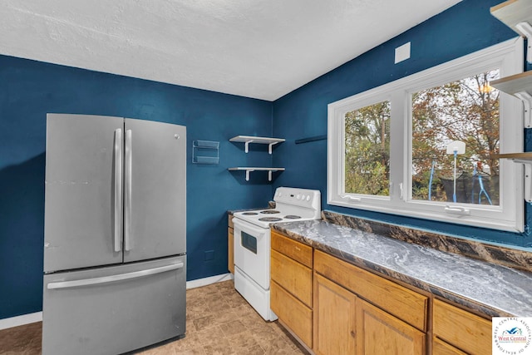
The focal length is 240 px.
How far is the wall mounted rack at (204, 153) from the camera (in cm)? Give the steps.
Endpoints: (191, 152), (219, 152)
True span ≈ 33.9 cm
Span in pixels = 219 - 191 = 28 px
Depth = focal length * true span / span in pixels = 240 * 33.9 / 28 = 290.6 cm
